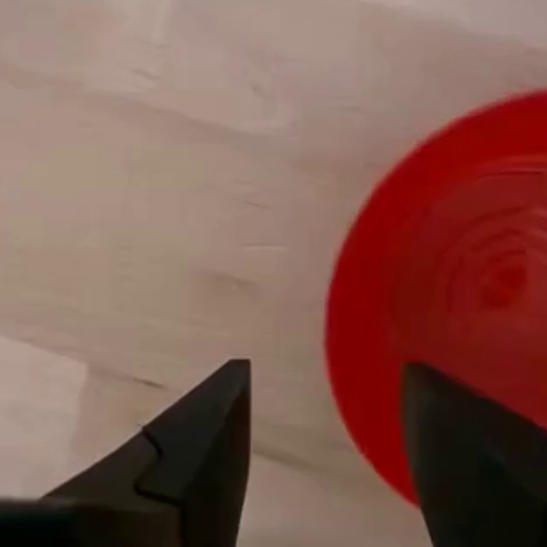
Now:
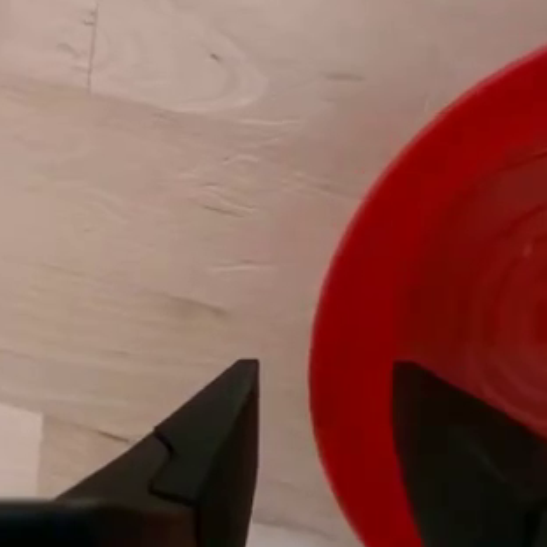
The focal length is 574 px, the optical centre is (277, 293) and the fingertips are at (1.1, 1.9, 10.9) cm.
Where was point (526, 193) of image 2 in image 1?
[479, 201]
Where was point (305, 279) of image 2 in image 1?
[314, 260]
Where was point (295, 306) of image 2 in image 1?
[306, 280]
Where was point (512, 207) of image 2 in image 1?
[471, 212]
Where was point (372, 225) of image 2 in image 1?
[369, 217]
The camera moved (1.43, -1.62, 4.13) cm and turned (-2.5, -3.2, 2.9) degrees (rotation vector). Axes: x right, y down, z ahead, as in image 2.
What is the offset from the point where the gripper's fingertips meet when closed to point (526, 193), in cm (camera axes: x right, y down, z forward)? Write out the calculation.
Same point in image 1: (479, 201)
Lens distortion: small
With the camera's turn undone = (479, 201) rotated by (2.5, 3.2, -2.9) degrees = (512, 162)
Disparity in y = 162 - 193 = -31 px
Pixels from centre = 162 - 293 = -131 px
Depth = (focal length * move down - pixels from centre * move ahead) / disparity = (574 * (-1.62) - (-131) * 4.13) / (-31) = (-929.88 - (-541.03)) / (-31) = -388.85 / (-31) = 12.5 cm
Right of the camera = (x - centre x) * depth / focal length = (526 - 277) * 12.5 / 574 = 5.4 cm
Down from the camera = (y - centre y) * depth / focal length = (193 - 293) * 12.5 / 574 = -2.2 cm
From the fingertips = (right, down, depth) - fingertips = (5.4, -2.2, 12.5) - (1.1, 1.9, 10.9) = (4.3, -4.1, 1.6) cm
Is that point where the fingertips would close? no
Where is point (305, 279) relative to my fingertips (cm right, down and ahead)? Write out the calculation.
Same point in image 1: (314, 260)
Lens distortion: small
With the camera's turn undone = (314, 260) rotated by (2.5, 3.2, -2.9) degrees = (344, 232)
Disparity in y = 232 - 279 = -47 px
Pixels from centre = 232 - 293 = -61 px
Depth = (focal length * move down - pixels from centre * move ahead) / disparity = (574 * (-1.62) - (-61) * 4.13) / (-47) = (-929.88 - (-251.93)) / (-47) = -677.95 / (-47) = 14.4 cm
Right of the camera = (x - centre x) * depth / focal length = (305 - 277) * 14.4 / 574 = 0.7 cm
Down from the camera = (y - centre y) * depth / focal length = (279 - 293) * 14.4 / 574 = -0.4 cm
From the fingertips = (right, down, depth) - fingertips = (0.7, -0.4, 14.4) - (1.1, 1.9, 10.9) = (-0.4, -2.3, 3.5) cm
Is that point where the fingertips would close? no
